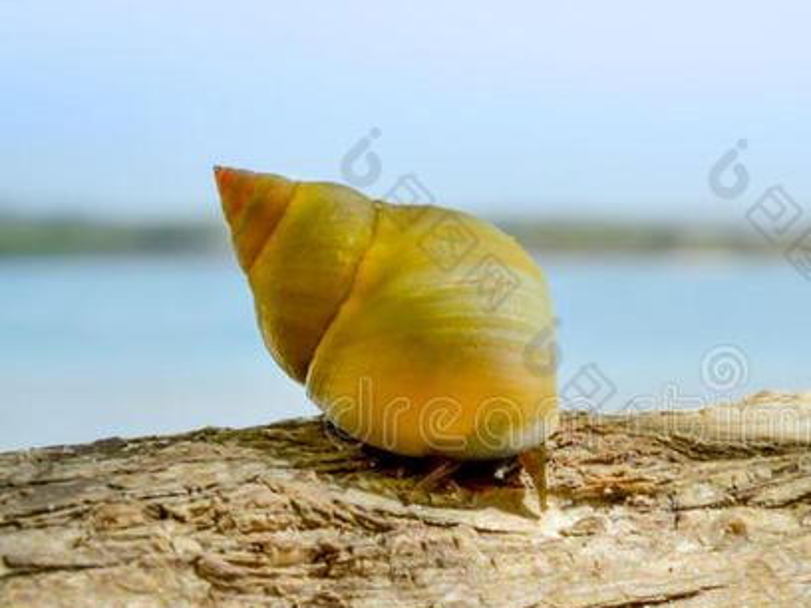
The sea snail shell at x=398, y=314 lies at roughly 8.2cm from the camera.
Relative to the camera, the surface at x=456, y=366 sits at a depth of 8.1cm.
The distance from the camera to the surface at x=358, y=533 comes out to 8.0cm.
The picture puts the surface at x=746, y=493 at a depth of 8.9cm.
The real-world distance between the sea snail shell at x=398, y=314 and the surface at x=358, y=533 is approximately 1.2cm.
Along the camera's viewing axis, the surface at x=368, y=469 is 8.5cm out.
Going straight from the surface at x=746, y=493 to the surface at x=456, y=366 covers 2.0cm.
